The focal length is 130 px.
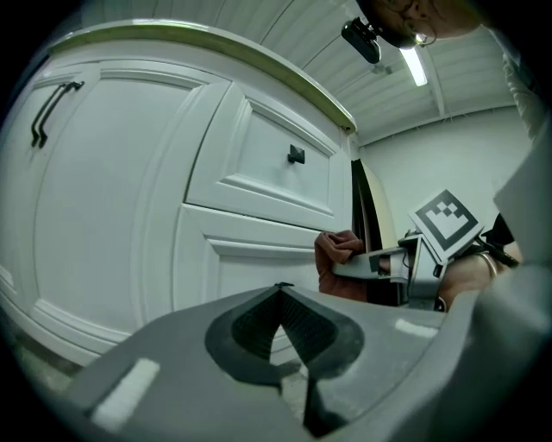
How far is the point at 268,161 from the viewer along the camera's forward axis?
0.195 m

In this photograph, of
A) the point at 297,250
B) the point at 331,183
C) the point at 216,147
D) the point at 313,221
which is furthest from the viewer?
the point at 331,183

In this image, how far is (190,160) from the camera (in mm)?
131

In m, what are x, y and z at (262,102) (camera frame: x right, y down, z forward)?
(-0.024, -0.212, 0.182)

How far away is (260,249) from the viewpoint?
17.1 centimetres

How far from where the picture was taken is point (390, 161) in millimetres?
1816

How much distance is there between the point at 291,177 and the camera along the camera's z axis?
0.217 metres

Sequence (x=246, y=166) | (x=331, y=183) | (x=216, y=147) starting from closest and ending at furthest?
(x=216, y=147) < (x=246, y=166) < (x=331, y=183)

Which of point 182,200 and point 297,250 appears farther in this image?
point 297,250

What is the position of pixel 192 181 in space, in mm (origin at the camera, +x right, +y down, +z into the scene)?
(-97, -46, 133)

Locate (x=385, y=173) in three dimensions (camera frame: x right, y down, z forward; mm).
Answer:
(2013, -873, 1884)

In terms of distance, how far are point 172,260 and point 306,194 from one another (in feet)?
0.734

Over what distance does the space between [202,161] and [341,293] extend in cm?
25.6

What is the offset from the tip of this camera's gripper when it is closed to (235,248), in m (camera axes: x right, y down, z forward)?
(-0.057, -0.021, 0.043)

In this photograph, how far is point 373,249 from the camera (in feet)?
4.641

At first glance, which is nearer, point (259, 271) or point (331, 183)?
point (259, 271)

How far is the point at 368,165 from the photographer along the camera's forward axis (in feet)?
7.055

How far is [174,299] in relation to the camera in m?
0.112

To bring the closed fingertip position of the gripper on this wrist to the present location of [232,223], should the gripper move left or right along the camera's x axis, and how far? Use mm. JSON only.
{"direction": "left", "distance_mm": 61}

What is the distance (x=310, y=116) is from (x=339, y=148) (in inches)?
4.41

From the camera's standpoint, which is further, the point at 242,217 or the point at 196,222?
the point at 242,217

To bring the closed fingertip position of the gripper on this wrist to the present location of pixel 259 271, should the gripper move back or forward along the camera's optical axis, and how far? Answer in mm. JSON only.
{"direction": "forward", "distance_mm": 64}

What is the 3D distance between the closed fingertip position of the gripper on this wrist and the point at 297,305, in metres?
0.029

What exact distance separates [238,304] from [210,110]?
23.2 cm

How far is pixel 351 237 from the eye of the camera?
0.583 feet

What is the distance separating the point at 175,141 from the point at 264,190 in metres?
0.134

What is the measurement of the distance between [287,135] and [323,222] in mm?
180
